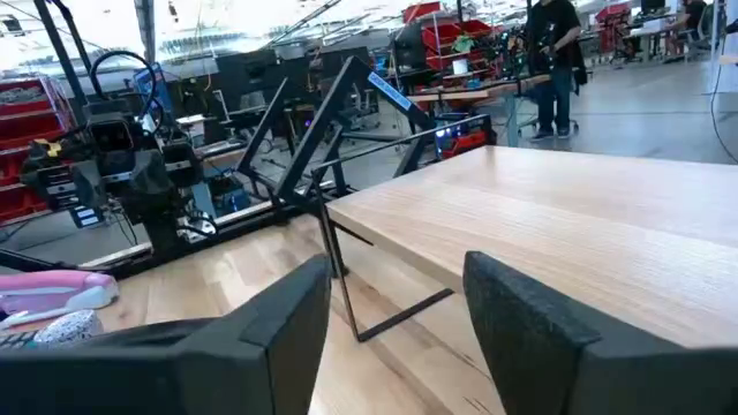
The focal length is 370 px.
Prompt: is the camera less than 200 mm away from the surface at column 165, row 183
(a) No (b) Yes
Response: (a) No

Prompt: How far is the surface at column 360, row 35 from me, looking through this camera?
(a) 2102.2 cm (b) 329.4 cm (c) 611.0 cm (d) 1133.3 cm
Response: (b) 329.4 cm

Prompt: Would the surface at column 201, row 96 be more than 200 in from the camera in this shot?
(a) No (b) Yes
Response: (a) No

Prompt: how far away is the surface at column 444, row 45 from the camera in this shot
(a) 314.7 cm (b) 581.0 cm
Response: (a) 314.7 cm

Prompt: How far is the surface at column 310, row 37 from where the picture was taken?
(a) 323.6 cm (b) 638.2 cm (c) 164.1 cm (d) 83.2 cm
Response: (a) 323.6 cm

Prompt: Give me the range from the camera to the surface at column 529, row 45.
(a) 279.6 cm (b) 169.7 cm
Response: (a) 279.6 cm

